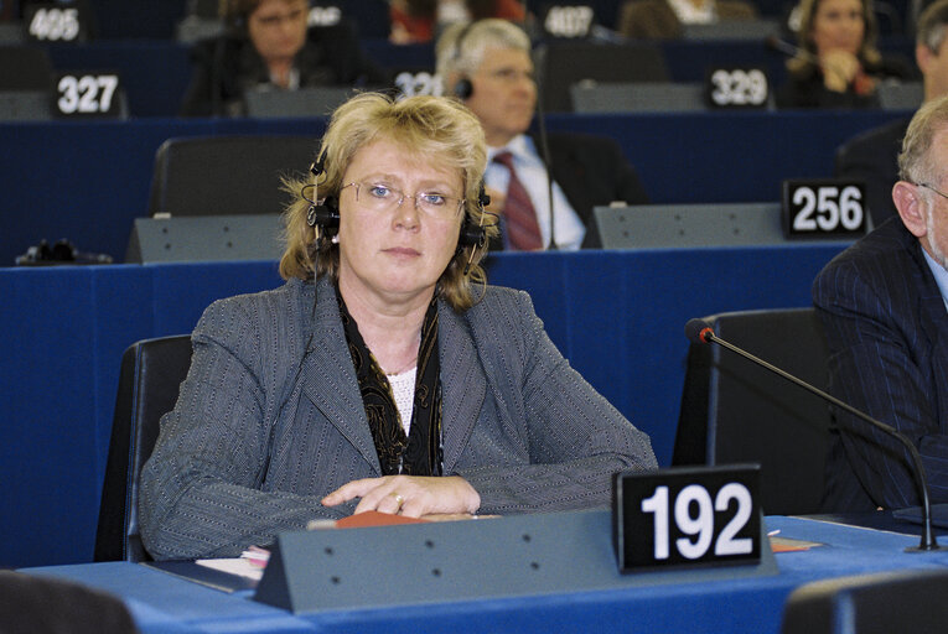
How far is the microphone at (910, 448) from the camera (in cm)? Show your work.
Opposite edges: (709, 319), (947, 548)
True size parallel to the image plane ~ 38.5 cm
Size in pixels = sqrt((947 - 709)**2 + (548 - 319)**2) = 330 px
Focal length ~ 2450 px
Depth = focal length * true size / size in pixels = 2450 * 38.5 / 330 = 285.8 cm
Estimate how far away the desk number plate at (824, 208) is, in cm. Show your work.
Opposite edges: (781, 208), (867, 208)
True size parallel to the image plane ~ 18.7 cm
Size in pixels = 867 - 781 = 86 px
Depth = focal length * true size / size in pixels = 2450 * 18.7 / 86 = 532.7 cm
